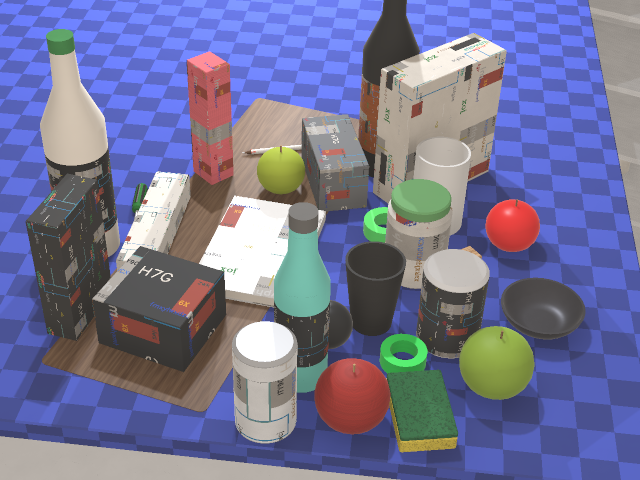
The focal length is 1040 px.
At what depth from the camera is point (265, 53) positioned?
5.768 feet

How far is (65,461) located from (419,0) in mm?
1224

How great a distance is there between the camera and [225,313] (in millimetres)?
1244

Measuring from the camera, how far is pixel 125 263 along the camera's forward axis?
1.211m

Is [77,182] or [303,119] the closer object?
[77,182]

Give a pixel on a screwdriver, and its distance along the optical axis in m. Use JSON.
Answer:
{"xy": [139, 197], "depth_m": 1.406}

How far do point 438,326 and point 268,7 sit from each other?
36.21 inches

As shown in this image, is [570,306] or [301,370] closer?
[301,370]

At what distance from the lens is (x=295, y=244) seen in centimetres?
104.4

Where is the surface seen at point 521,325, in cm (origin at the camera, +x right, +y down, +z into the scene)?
(23.4, 9.9, 120.6)

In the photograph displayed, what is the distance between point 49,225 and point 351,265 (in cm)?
34.4

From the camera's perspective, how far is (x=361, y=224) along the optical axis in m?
1.396

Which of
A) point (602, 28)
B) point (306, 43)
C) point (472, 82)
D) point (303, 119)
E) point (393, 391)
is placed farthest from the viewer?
point (602, 28)

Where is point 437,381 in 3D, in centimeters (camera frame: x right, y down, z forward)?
(12.9, 15.6, 113.9)

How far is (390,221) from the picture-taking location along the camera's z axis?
1.253m

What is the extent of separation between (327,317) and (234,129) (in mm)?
543

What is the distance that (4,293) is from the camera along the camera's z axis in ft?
4.171

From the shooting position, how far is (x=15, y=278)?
4.244 ft
